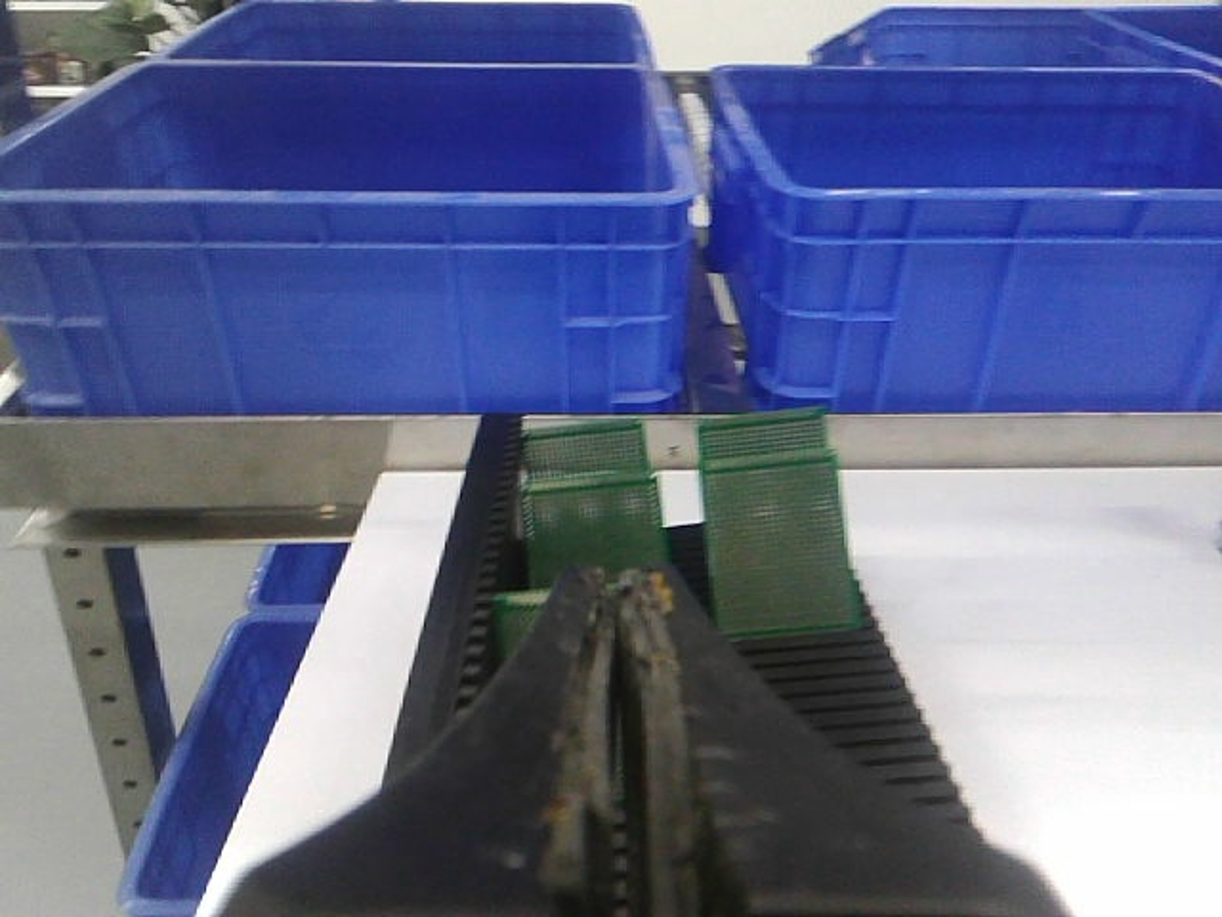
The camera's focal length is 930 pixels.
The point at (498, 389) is 50 millimeters above the work surface.
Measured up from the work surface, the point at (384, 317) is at 99 millimeters.
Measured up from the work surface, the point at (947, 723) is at 0 millimeters.
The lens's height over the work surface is 275 millimeters.
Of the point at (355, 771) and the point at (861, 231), the point at (861, 231) is higher.
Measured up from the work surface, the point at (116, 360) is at 70 millimeters.
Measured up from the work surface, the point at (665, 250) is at 143 millimeters.
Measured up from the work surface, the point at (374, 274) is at 126 millimeters.
